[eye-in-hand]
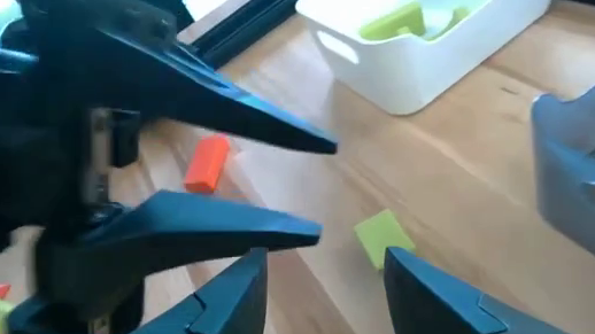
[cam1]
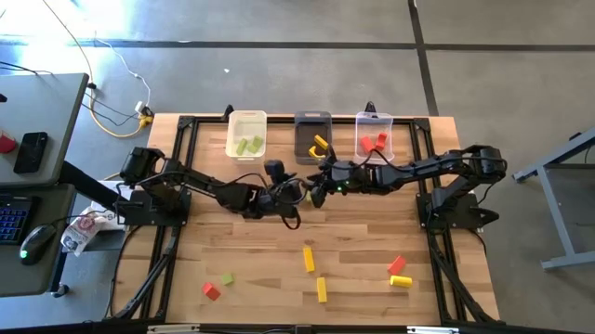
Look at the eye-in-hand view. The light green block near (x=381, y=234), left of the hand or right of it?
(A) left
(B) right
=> (B)
